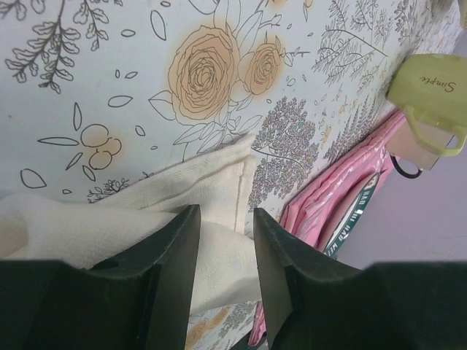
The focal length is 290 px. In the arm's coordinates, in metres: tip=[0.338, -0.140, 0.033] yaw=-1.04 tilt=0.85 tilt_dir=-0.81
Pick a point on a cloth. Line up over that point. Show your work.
Cloth: pixel (82, 235)
Spot straight below the gripper: (203, 197)
Error right in the image: about -0.062 m
Error up in the image: about 0.031 m (measured parallel to the ground, though from here the point appears below the landing spot)
Image right, in the arm's axes = (cos(yaw), sin(yaw)) = (cos(-1.04), sin(-1.04)) = (0.506, -0.862)
Image up, in the arm's axes = (-sin(yaw), cos(yaw)) = (0.862, 0.506)
Move = error right * image right + error up * image up = -0.062 * (0.506, -0.862) + 0.031 * (0.862, 0.506) = (-0.005, 0.069) m
New position = tip + move = (0.338, -0.140) + (-0.005, 0.069) = (0.333, -0.071) m
Distance to move = sqrt((-0.005)^2 + 0.069^2) = 0.069 m
Lined up to begin with (within 0.02 m)? 0.069 >= 0.02, so no
